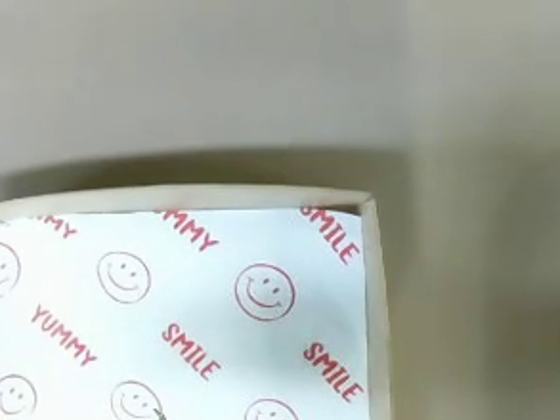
1. Point (392,142) — depth? Roughly is fine.
Approx. 18 cm
2. How far away from the viewer does point (304,107) sit? Roughly is fine.
Approx. 19 cm
3. I need to know: is point (197,336) over 46 cm from the camera?
No
4. Measure point (392,142) to point (159,289), straight line. Roughly is fine.
Approx. 8 cm
5. How long would a straight line from point (197,336) to point (258,317) be? Roughly is fine.
Approx. 2 cm
6. What's the camera's distance to point (258,317)? Roughly is fine.
Approx. 20 cm
7. From this vantage point, how far off is point (486,335)? Roughly is fine.
Approx. 19 cm
8. Point (159,289): more than 30 cm from the lens or not?
No
